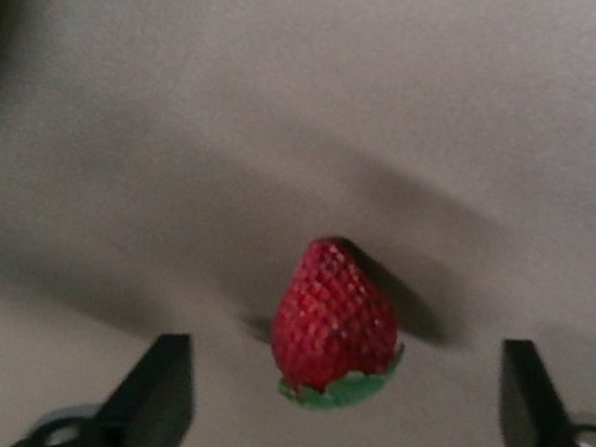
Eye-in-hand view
Query: Check whether the width of the strawberry at (334,322) is under 6 cm.
Result: Yes
